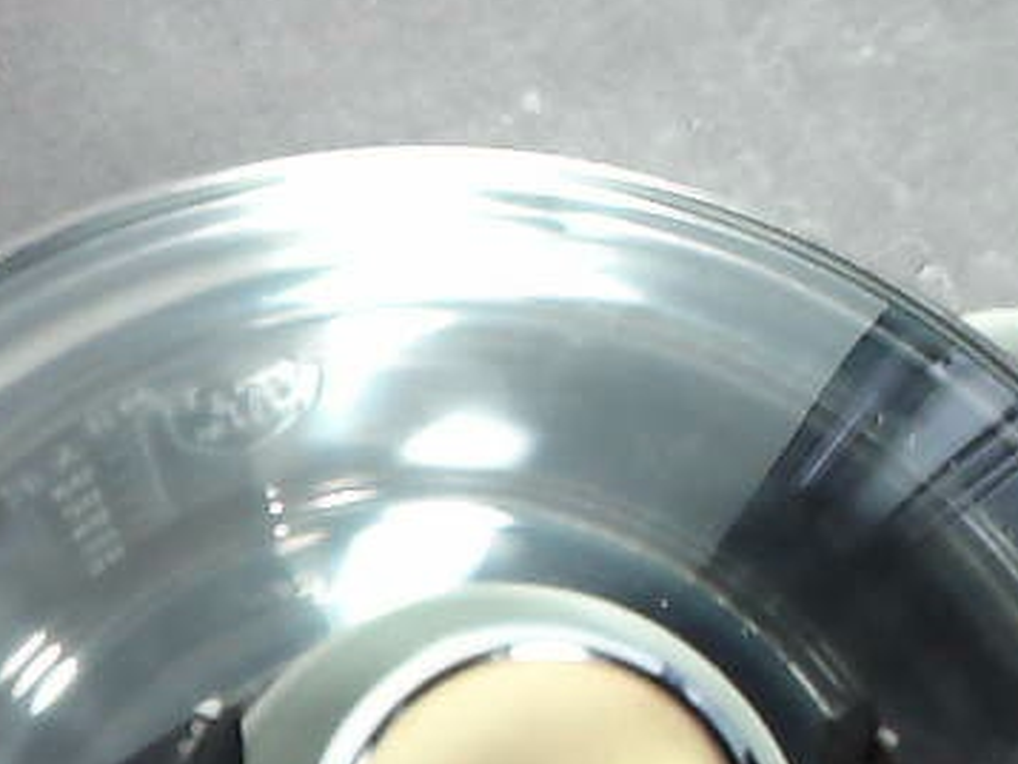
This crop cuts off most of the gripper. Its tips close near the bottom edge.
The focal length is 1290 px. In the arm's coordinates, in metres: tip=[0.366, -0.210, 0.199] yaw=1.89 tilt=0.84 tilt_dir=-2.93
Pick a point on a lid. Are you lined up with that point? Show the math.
Lid: at (263, 409)
Going straight down, the gripper lands at: (533, 742)
Error right in the image ≈ -0.040 m
Error up in the image ≈ 0.081 m
Image right, in the arm's axes = (cos(yaw), sin(yaw)) = (cos(1.89), sin(1.89)) = (-0.314, 0.949)
Image up, in the arm's axes = (-sin(yaw), cos(yaw)) = (-0.949, -0.314)
Move = error right × image right + error up × image up = -0.040 × (-0.314, 0.949) + 0.081 × (-0.949, -0.314) = (-0.064, -0.063) m
New position = tip + move = (0.366, -0.210) + (-0.064, -0.063) = (0.302, -0.273) m
Length of the move = √((-0.064)² + (-0.063)²) = 0.090 m
Lined up (within 0.02 m)? 0.090 ≥ 0.02, so no
